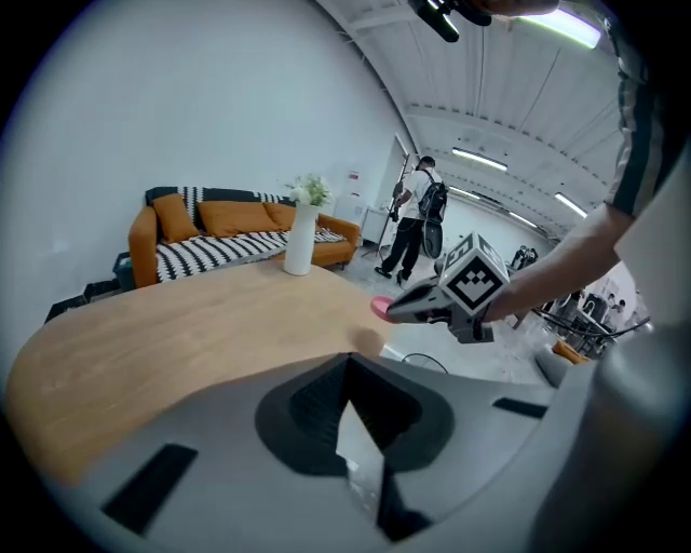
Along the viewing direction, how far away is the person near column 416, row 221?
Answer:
about 1.775 m
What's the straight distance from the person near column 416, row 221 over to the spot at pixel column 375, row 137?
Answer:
about 1.567 m
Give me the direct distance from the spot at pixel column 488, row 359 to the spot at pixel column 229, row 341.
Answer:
about 1.694 m
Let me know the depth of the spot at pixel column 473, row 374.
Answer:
about 0.845 m
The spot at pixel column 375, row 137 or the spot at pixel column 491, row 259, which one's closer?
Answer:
the spot at pixel column 491, row 259
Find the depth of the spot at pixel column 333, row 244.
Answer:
about 1.394 m
